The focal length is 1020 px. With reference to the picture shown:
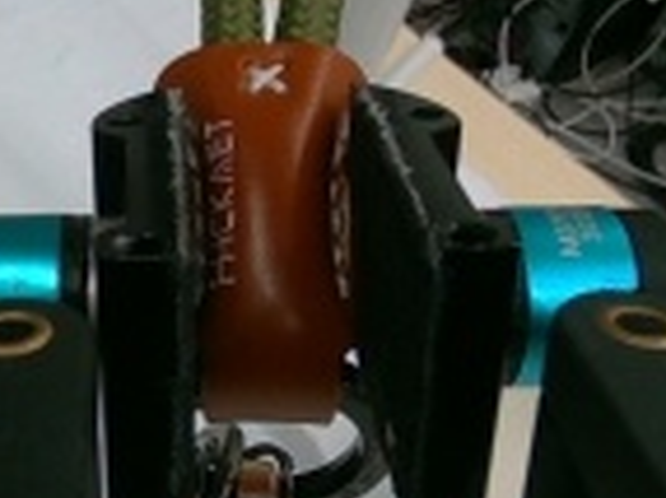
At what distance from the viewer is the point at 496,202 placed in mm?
418

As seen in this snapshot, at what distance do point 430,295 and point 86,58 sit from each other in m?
0.36

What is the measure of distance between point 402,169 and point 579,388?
1.10 inches

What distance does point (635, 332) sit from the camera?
8.2 centimetres

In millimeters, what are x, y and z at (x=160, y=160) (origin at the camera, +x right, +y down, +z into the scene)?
(-17, -9, 96)

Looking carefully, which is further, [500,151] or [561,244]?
[500,151]

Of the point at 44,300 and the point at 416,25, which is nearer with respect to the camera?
the point at 44,300

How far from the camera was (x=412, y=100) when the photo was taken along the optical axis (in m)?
0.11

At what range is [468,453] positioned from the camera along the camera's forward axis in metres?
0.09

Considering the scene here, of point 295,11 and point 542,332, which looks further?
point 295,11

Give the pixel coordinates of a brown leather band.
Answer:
[267,221]

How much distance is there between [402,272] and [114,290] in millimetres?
25

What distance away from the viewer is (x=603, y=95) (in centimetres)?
173.5

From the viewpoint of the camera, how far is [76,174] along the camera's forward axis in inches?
14.50

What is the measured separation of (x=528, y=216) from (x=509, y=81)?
1650 mm

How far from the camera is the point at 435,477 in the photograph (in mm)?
92

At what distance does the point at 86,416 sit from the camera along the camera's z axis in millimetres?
65

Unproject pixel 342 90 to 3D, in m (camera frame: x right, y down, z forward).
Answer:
(0.001, -0.018, 0.116)
